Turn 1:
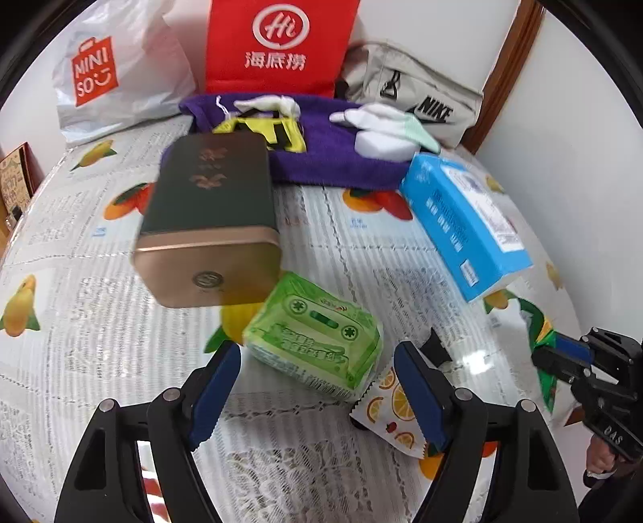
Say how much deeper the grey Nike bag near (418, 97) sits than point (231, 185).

21.9 cm

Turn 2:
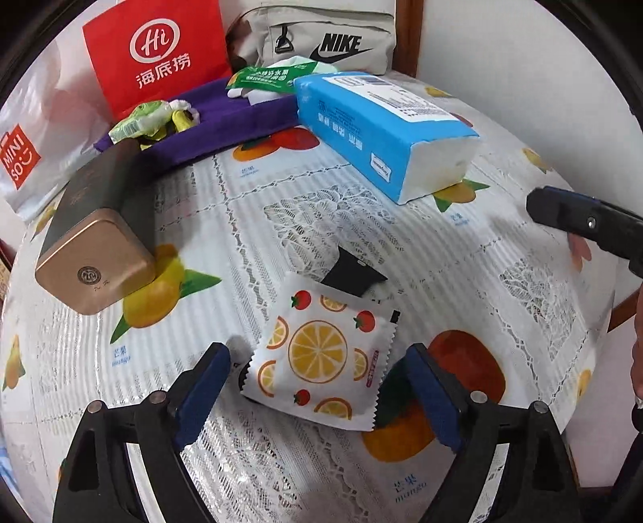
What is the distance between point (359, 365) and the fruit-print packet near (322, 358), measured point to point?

1.8 cm

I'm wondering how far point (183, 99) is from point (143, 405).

41.9 cm

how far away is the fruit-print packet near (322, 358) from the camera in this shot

10.7 cm

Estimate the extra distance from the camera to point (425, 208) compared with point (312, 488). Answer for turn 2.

8.3 cm

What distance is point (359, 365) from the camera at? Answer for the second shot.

10.8 cm

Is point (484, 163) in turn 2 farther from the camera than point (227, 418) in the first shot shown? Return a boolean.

True

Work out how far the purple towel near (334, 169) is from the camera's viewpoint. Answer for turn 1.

22.3 cm

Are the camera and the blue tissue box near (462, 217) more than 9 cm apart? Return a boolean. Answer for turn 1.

True

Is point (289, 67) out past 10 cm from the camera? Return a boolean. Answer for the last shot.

True

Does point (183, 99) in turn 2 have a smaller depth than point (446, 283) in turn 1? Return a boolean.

False

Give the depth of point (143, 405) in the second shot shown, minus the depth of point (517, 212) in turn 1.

-32.8 cm

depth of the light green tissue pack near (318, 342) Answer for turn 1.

13.0 cm

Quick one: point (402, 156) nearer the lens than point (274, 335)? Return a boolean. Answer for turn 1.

False

